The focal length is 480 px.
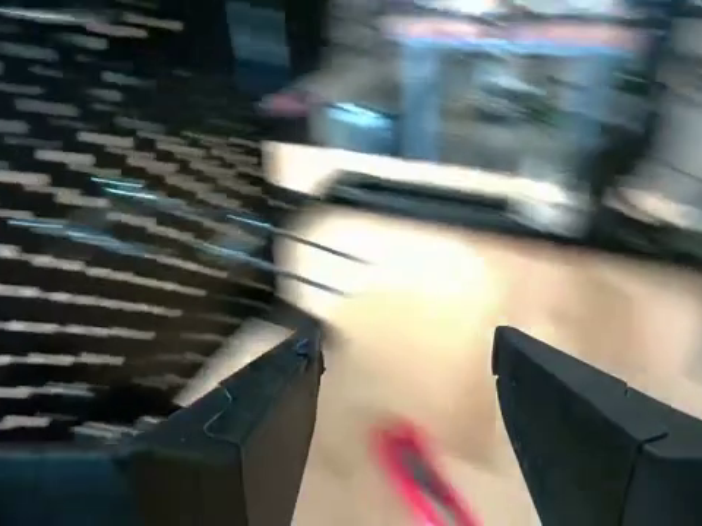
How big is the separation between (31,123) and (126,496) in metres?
0.253

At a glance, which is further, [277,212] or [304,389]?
[277,212]

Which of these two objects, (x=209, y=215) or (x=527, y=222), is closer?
(x=209, y=215)

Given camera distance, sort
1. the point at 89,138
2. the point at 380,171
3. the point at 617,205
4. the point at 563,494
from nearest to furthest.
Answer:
1. the point at 563,494
2. the point at 89,138
3. the point at 617,205
4. the point at 380,171

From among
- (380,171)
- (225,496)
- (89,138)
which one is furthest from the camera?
(380,171)

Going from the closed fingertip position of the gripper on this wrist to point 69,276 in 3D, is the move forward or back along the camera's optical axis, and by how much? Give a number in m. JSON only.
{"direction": "forward", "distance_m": 0.156}

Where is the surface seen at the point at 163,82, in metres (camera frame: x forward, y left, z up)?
(0.296, 0.116, 0.111)

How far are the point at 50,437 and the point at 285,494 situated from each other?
264mm

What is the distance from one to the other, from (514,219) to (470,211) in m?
0.059

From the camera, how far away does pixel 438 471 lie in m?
0.347

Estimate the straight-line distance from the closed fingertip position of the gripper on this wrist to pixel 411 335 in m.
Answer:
0.365

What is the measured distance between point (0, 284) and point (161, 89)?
14.3 cm

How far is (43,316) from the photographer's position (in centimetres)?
25.6

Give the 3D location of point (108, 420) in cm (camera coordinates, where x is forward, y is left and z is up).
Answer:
(29.5, 14.9, -9.7)

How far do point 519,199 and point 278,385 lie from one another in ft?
2.065

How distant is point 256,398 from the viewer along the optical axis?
0.069m

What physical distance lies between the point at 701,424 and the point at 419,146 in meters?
2.077

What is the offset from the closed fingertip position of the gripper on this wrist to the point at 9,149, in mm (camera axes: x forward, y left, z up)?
(117, 173, 73)

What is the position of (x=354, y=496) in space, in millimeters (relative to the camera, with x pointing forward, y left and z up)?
(337, -3, -167)

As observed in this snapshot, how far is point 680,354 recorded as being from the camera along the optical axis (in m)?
0.421

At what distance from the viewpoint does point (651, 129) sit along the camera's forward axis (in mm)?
467

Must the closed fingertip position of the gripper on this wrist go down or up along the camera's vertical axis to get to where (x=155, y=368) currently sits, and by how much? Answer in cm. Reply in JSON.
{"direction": "down", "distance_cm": 5.7}

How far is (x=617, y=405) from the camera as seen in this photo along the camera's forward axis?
0.067m

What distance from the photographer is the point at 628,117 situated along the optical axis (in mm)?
475

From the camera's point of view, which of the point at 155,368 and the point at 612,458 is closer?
the point at 612,458

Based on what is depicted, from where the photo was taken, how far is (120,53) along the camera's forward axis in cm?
26.4

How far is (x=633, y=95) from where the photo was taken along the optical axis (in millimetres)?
468
